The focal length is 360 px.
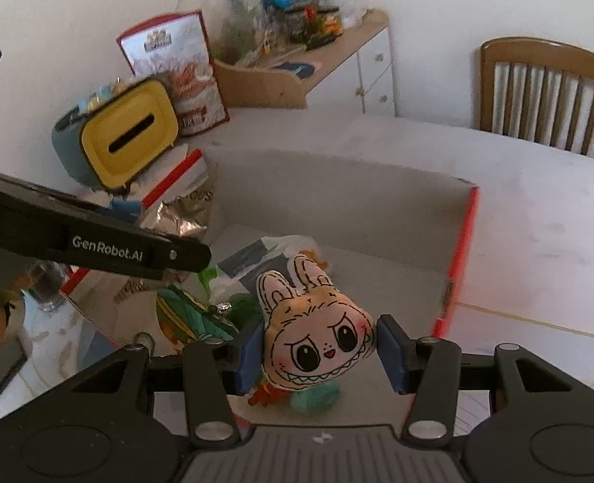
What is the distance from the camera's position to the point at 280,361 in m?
0.125

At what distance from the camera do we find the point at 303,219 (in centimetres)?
36.9

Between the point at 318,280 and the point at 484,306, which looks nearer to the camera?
the point at 318,280

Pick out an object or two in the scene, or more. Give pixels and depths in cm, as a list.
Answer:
- counter (568, 215): 33.4 cm
- packets (209, 302): 30.1 cm
- rabbit-faced plush toy (318, 326): 12.9 cm

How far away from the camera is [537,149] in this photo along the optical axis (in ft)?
1.383

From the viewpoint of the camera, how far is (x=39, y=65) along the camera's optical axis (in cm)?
48.6

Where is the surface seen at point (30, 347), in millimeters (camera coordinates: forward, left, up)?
(361, 344, -135)

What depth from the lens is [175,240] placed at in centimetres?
17.6

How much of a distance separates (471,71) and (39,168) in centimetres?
117.5

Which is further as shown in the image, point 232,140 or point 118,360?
point 232,140

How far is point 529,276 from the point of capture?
298mm

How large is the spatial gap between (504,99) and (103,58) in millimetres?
1036

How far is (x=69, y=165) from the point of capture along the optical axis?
52.1 centimetres

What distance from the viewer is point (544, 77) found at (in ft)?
2.509

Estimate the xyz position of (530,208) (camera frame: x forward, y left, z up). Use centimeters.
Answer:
(35.5, -26.7, 3.7)

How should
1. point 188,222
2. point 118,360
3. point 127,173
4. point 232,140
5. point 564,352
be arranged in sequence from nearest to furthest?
point 118,360
point 188,222
point 564,352
point 127,173
point 232,140

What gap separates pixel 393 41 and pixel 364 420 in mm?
1120

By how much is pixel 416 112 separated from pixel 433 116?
0.208 ft
